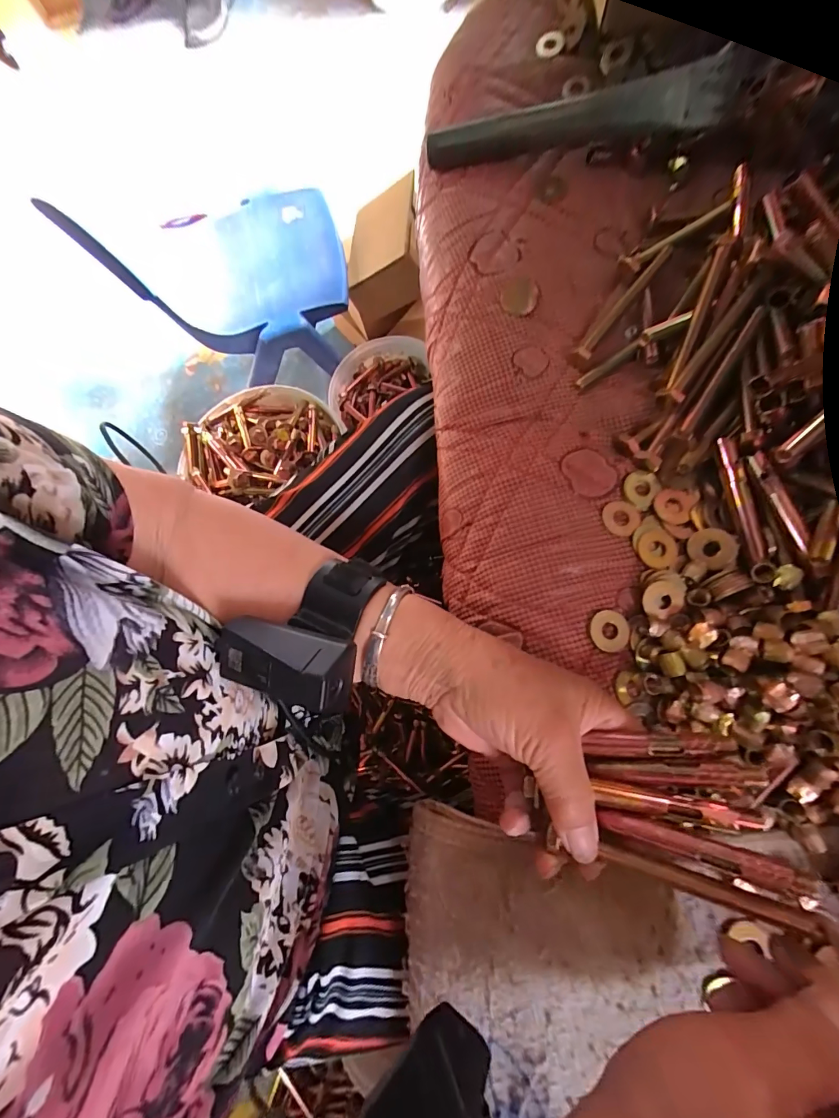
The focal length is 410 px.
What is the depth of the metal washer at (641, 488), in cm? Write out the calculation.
Edge pixels: (654, 473), (633, 506)
True span ≈ 2.6 cm
Apparent span = sqrt((654 - 633)^2 + (506 - 473)^2) = 39 px
Depth = focal length * true span / apparent span = 410 * 2.6 / 39 = 27.3 cm
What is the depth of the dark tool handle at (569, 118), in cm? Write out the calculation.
Edge pixels: (432, 170), (741, 80)
True span ≈ 25.0 cm
Apparent span = sqrt((741 - 432)^2 + (170 - 80)^2) = 322 px
Depth = focal length * true span / apparent span = 410 * 25.0 / 322 = 31.8 cm
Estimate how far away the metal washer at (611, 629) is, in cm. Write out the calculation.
Edge pixels: (609, 609), (610, 654)
True span ≈ 2.7 cm
Apparent span = sqrt((610 - 609)^2 + (654 - 609)^2) = 45 px
Depth = focal length * true span / apparent span = 410 * 2.7 / 45 = 24.6 cm
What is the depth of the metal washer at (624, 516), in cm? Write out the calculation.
Edge pixels: (601, 517), (641, 517)
True span ≈ 2.6 cm
Apparent span = 641 - 601 = 40 px
Depth = focal length * true span / apparent span = 410 * 2.6 / 40 = 26.6 cm
